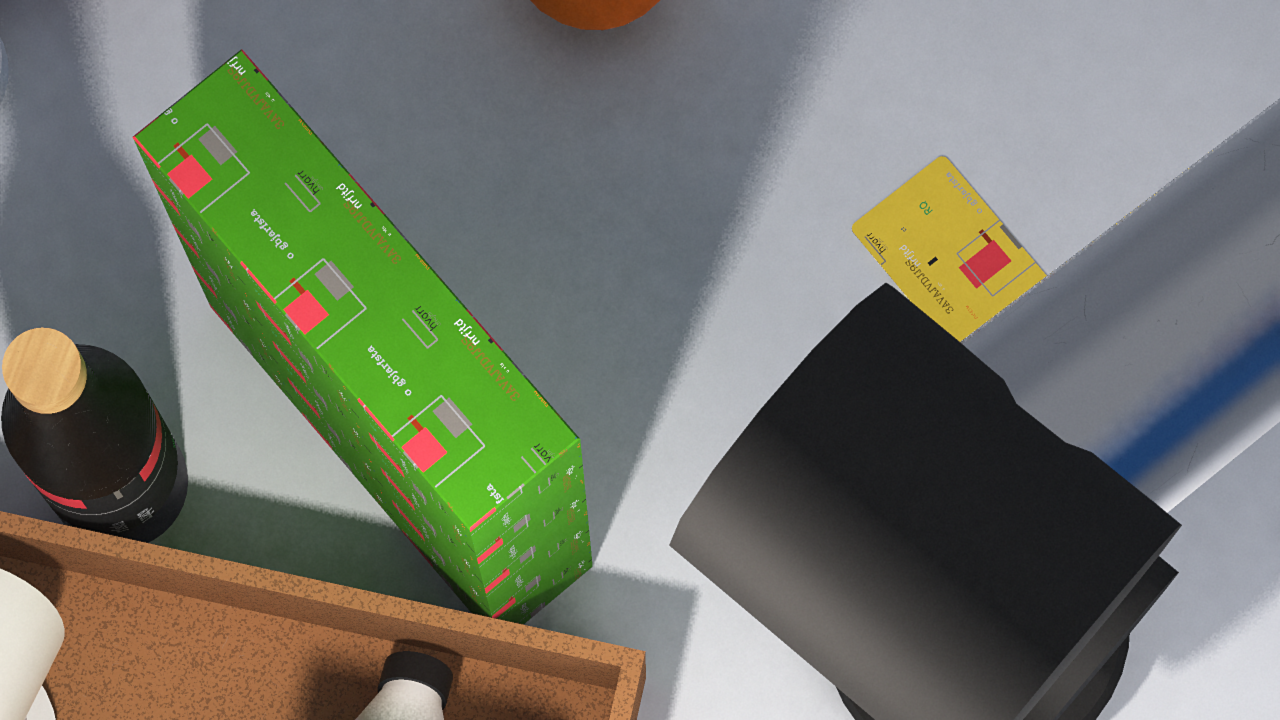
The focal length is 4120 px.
**Question:** how far apart the card at (947,249) and the box at (371,345)
Reply in plain English.
**Answer:** Best guess: 0.38 m.

**Question:** does the card at (947,249) sit closer to the lens than the box at (371,345) does
**Answer:** no

**Question:** Need depth of the bottle at (90,437) from the camera. Reply in plain English.
**Answer:** The depth is 1.63 m.

**Question:** please estimate depth for pixel (545,493)
Reply in plain English.
**Answer:** Roughly 1.56 m.

**Question:** What distance is pixel (166,559) from the camera at? Reply in plain English.
**Answer:** Roughly 1.71 m.

**Question:** Find the distance between pixel (756,635) and the camera. Reply in plain English.
**Answer:** 1.78 m or so.

**Question:** distance camera pixel (107,514)
Reply in plain English.
**Answer:** 1.71 m or so.

